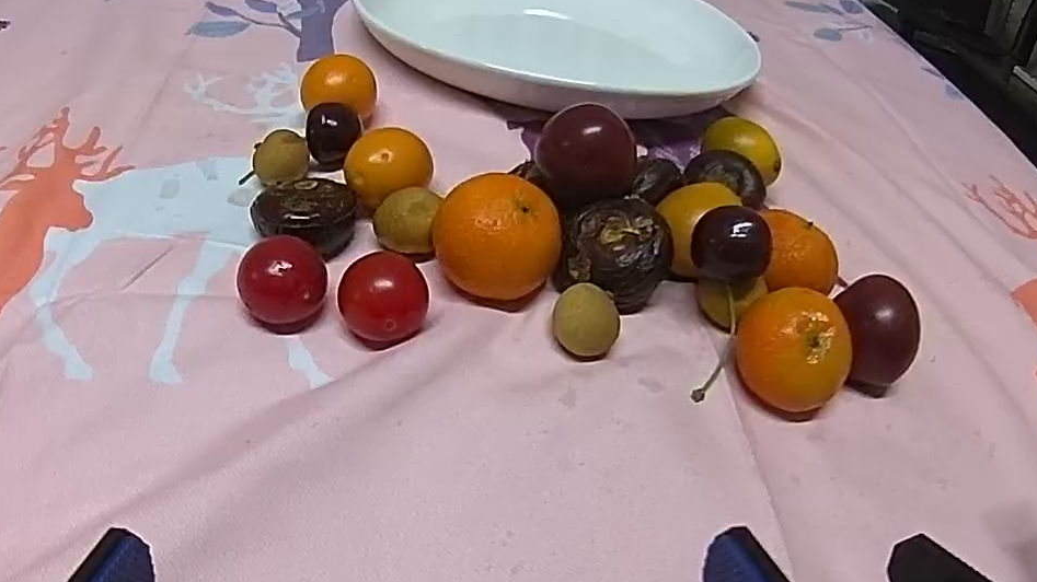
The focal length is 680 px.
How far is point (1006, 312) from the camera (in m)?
0.249
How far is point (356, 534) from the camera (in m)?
0.177
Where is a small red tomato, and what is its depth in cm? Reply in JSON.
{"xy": [383, 293], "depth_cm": 21.6}
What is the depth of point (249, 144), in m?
0.308
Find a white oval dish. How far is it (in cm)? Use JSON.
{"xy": [542, 31], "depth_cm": 41.0}
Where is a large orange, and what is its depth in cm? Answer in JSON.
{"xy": [499, 233], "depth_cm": 22.1}
